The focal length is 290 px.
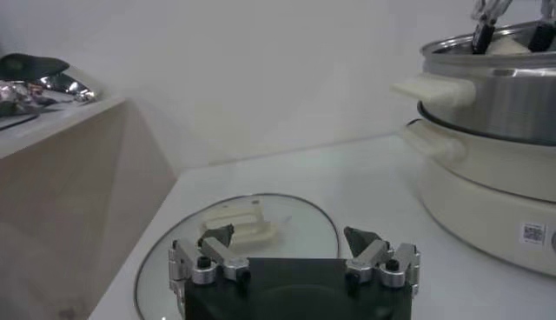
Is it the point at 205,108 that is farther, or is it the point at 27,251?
the point at 27,251

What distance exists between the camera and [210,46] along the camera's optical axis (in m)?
0.602

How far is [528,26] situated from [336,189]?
13.99 inches

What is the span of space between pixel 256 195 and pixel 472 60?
395mm

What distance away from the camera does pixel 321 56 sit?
0.606 m

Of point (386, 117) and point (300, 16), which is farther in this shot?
point (386, 117)

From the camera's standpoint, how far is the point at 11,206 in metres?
0.775

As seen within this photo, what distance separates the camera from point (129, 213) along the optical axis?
2.591 ft

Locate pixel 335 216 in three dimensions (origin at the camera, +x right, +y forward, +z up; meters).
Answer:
(0.089, 0.450, -0.086)

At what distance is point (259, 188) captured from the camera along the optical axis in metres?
0.571

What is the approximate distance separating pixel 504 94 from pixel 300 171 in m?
0.393

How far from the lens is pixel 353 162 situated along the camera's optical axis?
59.8 centimetres

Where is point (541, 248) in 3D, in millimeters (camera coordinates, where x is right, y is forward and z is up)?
(257, 278, -85)

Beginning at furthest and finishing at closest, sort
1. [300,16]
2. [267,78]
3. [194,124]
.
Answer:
[194,124], [267,78], [300,16]

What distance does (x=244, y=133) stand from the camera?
0.685 metres

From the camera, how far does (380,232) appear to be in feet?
1.316

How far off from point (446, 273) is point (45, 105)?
2.433 feet
